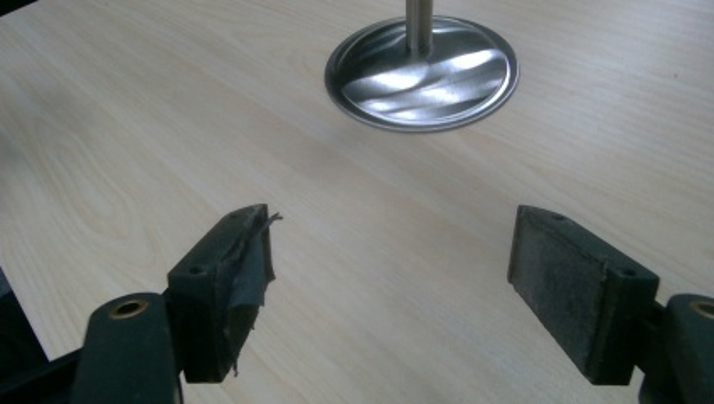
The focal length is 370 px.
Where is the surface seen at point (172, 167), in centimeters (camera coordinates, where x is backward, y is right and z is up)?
(-25.5, -12.8, 2.5)

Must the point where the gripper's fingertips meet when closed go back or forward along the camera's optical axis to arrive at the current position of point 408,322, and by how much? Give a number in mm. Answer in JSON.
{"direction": "forward", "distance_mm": 66}

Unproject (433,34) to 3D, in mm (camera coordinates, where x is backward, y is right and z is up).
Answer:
(-294, 63, 136)

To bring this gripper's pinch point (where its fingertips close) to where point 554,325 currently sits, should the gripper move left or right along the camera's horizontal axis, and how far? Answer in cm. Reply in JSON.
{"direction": "right", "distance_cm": 3.6}

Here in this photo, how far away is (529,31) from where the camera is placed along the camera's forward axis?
0.977 ft

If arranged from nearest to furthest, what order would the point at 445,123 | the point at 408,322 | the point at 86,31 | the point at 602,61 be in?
1. the point at 408,322
2. the point at 445,123
3. the point at 602,61
4. the point at 86,31

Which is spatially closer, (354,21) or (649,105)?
(649,105)

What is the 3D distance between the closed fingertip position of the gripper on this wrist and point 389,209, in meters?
0.104

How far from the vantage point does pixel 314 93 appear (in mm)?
282

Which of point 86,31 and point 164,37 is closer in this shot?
point 164,37

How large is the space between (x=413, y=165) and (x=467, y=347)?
0.366ft

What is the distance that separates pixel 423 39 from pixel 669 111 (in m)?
0.171

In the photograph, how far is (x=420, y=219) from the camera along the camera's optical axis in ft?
0.689

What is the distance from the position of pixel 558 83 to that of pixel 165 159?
28.6 centimetres

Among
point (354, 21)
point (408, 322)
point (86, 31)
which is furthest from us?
point (86, 31)

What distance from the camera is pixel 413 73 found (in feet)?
0.898

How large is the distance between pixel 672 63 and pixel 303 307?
0.998 feet

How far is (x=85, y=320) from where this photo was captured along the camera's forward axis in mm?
199

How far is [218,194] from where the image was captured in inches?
9.34

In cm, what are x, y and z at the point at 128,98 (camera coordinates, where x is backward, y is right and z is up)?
(-30.7, -19.2, 8.9)

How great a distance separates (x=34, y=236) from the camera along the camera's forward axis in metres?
0.235

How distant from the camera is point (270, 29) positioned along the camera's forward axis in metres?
0.340

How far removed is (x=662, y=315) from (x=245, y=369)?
6.53 inches

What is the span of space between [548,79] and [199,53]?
0.967 feet

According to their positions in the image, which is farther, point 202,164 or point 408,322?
point 202,164

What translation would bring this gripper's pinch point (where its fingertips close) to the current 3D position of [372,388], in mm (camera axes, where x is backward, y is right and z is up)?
(-52, -1, -75)

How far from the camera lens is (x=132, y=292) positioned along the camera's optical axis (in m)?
0.205
